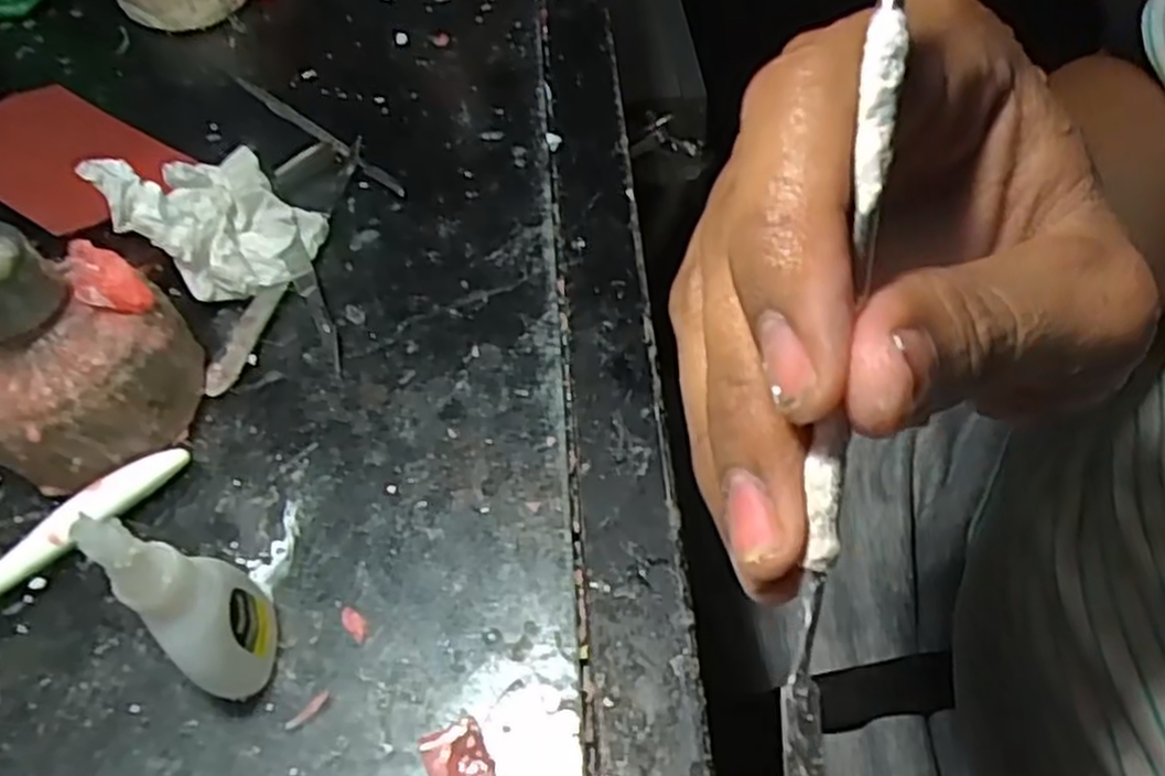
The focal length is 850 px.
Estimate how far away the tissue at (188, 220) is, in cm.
33.3
